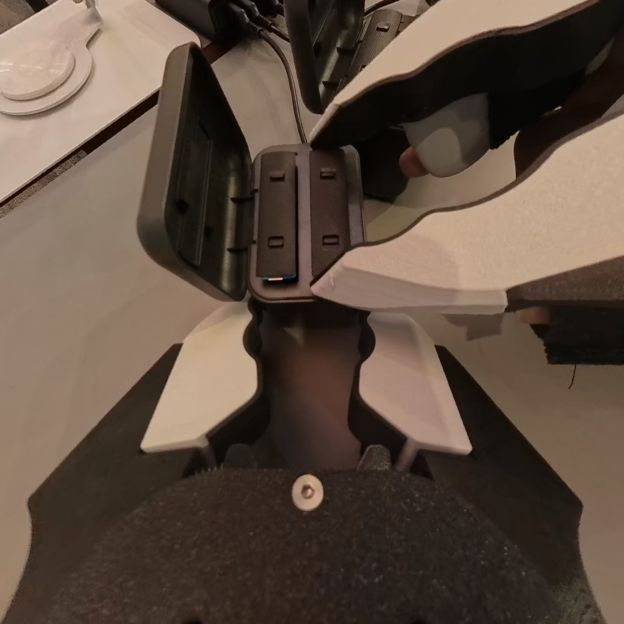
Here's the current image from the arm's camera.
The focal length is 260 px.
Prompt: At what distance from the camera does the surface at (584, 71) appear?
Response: 3.0 inches

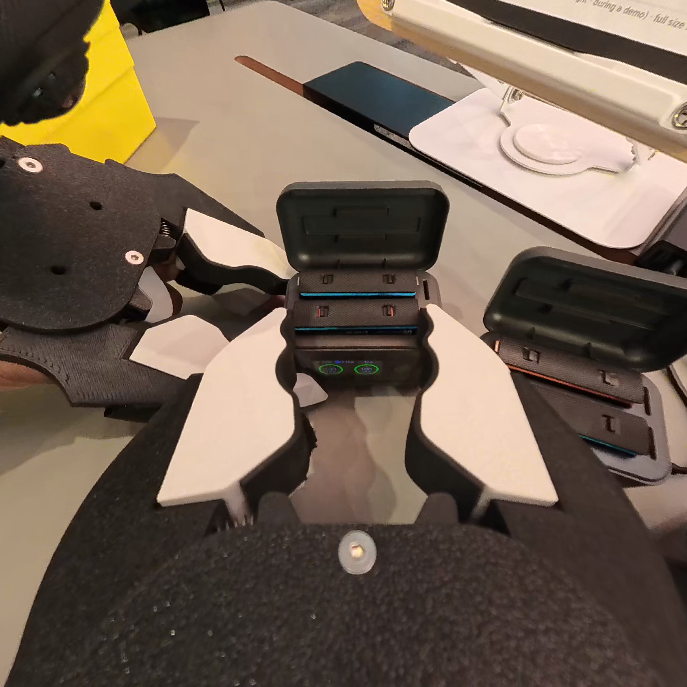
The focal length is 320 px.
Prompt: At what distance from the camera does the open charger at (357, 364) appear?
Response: 6.0 inches

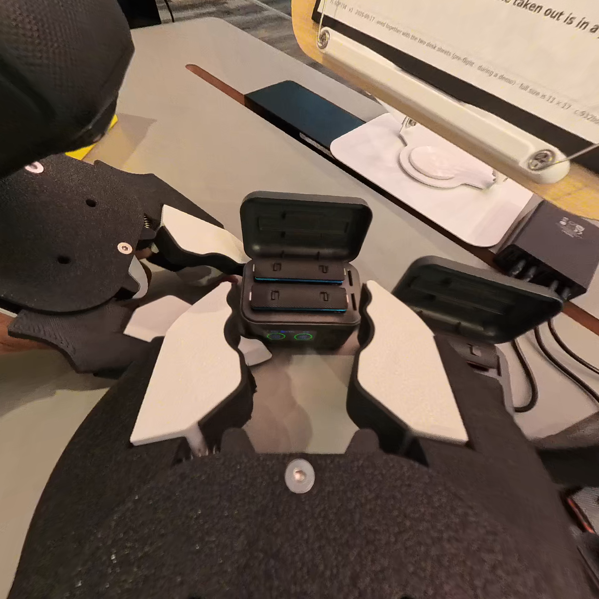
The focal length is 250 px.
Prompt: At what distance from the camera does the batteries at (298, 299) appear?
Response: 5.7 inches

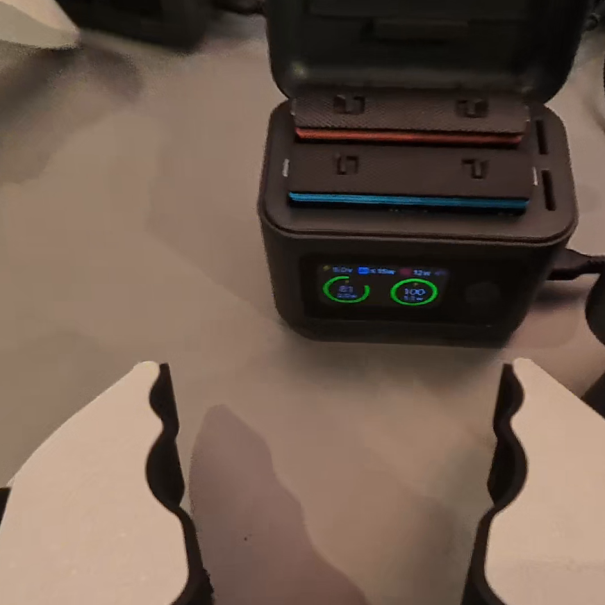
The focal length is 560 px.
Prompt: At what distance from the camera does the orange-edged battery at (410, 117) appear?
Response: 5.7 inches

